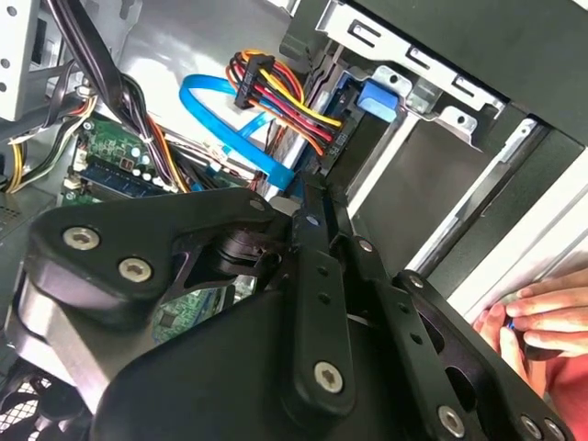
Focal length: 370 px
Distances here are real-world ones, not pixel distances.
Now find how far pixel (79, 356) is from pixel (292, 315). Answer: 3.9 centimetres.
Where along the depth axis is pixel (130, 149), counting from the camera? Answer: 31.3 centimetres.
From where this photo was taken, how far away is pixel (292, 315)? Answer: 7.5 centimetres.
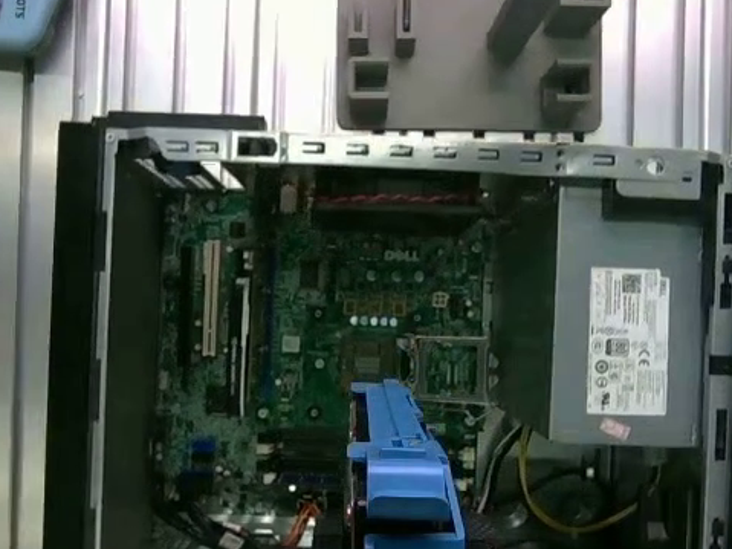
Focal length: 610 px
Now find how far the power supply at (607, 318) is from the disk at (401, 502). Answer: 23.3 centimetres.
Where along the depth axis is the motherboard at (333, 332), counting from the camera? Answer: 46.0 centimetres.
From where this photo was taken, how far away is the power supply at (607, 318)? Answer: 32.2 centimetres.
